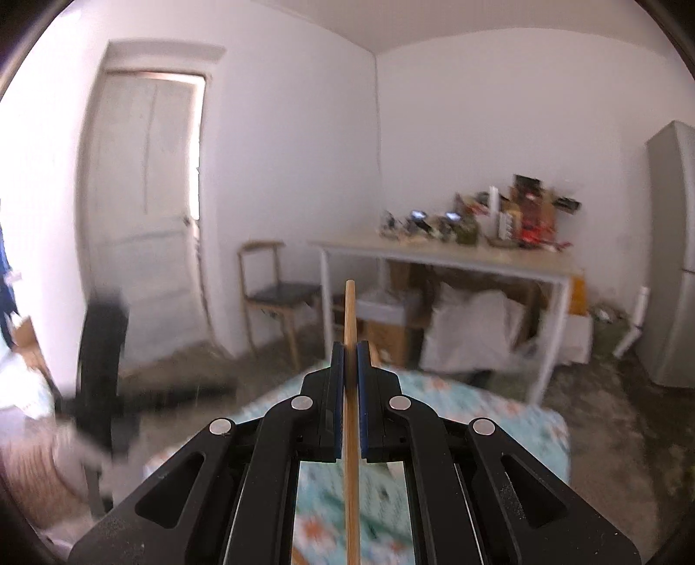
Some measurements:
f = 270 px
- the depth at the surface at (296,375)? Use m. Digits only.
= 1.343
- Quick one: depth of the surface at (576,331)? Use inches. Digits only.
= 45.3
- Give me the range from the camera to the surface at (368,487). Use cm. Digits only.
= 24.3
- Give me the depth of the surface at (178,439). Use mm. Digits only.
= 796
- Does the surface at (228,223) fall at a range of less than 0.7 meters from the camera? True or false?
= false
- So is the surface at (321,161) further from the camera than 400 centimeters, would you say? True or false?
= false
